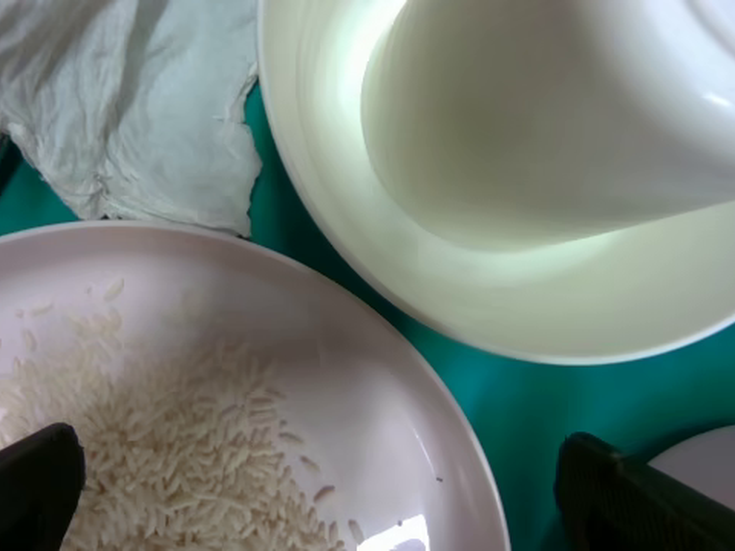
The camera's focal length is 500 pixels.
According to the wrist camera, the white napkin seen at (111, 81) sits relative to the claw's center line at 6.3 centimetres up.
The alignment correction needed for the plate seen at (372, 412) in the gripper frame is 1.5 centimetres right and 2.2 centimetres down.
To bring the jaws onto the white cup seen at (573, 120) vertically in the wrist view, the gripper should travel 6.2 centimetres up.
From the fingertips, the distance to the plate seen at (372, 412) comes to 4.5 centimetres.
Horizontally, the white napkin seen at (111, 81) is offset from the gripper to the left.
